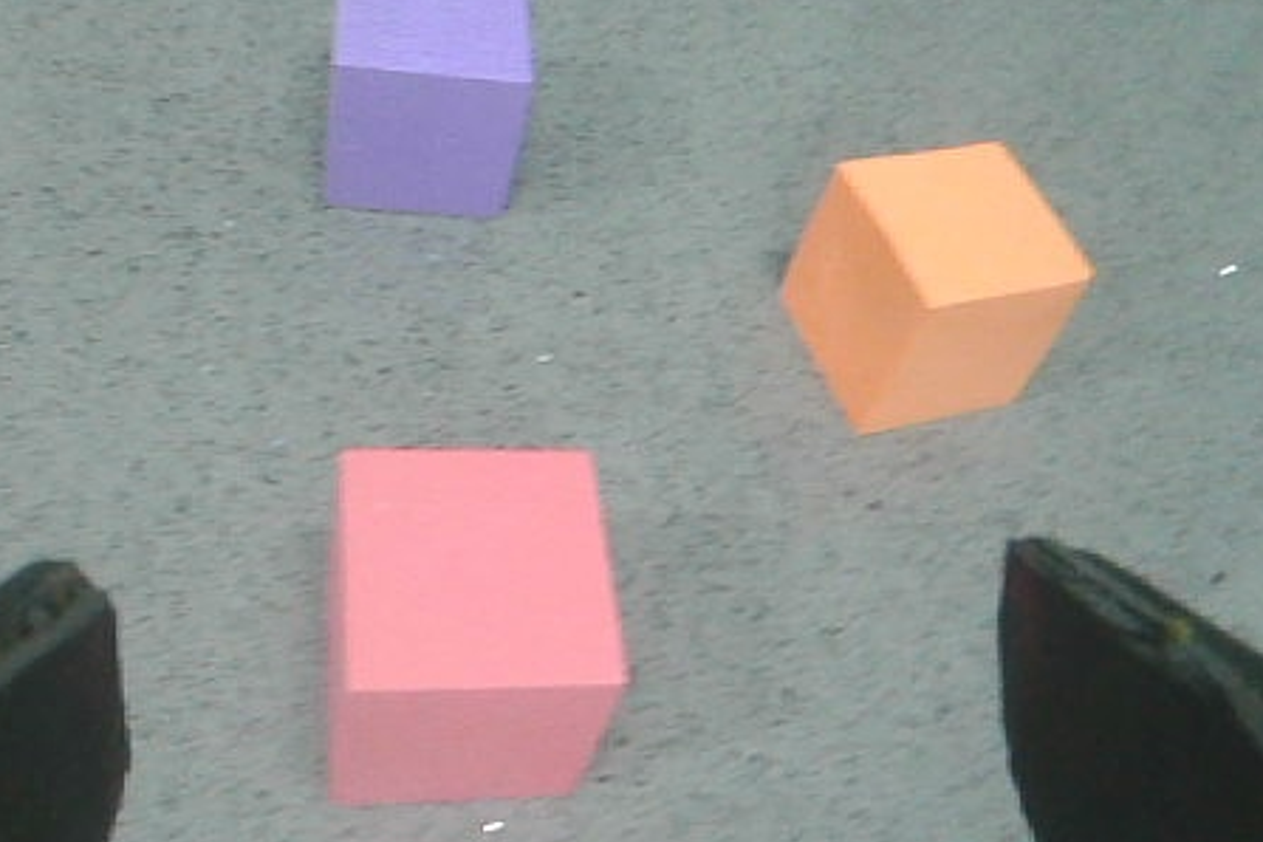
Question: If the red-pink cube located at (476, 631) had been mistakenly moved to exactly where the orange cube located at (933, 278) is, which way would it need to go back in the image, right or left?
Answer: Left

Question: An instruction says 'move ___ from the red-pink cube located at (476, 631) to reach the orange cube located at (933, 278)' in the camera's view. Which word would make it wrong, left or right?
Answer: Left

